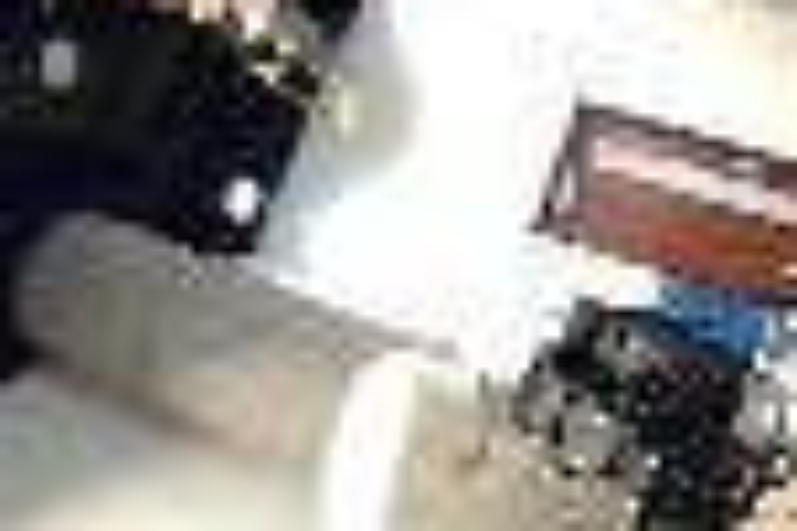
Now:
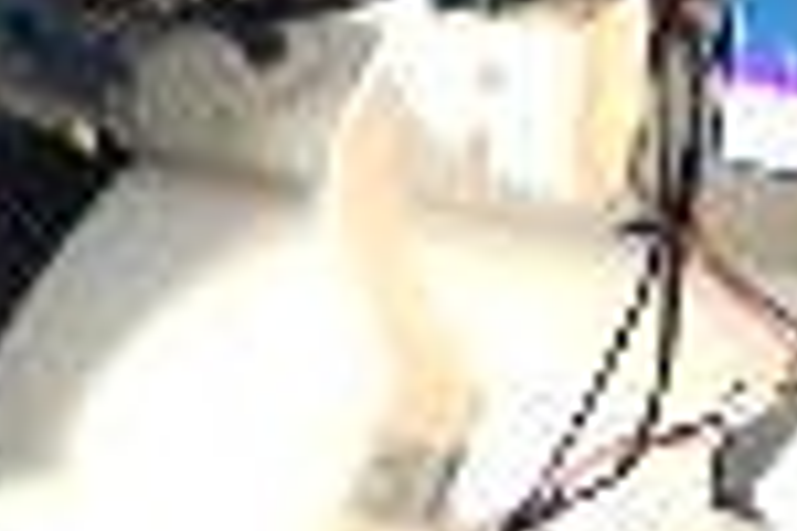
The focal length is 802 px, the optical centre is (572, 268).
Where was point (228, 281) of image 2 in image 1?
[119, 502]
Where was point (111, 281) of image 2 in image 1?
[1, 473]
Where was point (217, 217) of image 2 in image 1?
[118, 437]
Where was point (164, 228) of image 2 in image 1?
[63, 434]
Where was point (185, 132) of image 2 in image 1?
[106, 347]
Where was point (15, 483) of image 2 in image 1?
out of view
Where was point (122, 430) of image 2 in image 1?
out of view
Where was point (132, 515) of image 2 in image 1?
out of view
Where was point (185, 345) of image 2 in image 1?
out of view
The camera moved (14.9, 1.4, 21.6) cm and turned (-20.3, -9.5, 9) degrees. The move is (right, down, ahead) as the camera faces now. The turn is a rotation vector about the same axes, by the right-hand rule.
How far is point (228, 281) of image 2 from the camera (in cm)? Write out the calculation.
In image 1: (119, 502)
Lens distortion: too large to triangulate
Depth ~ 267.6 cm
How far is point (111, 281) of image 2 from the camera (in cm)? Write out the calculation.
In image 1: (1, 473)
Lens distortion: too large to triangulate
Depth ~ 269.8 cm
